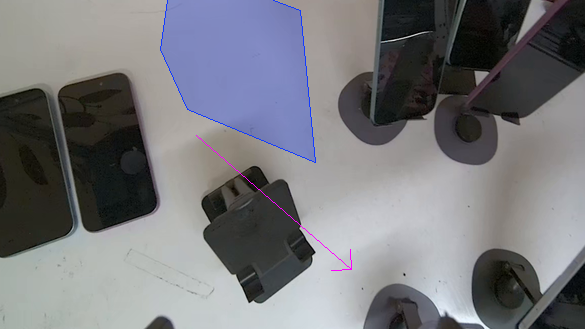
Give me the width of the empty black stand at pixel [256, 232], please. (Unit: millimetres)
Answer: 68 mm.
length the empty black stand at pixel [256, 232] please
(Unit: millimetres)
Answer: 109 mm.
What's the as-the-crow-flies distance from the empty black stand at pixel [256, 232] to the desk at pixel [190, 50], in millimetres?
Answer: 231 mm.
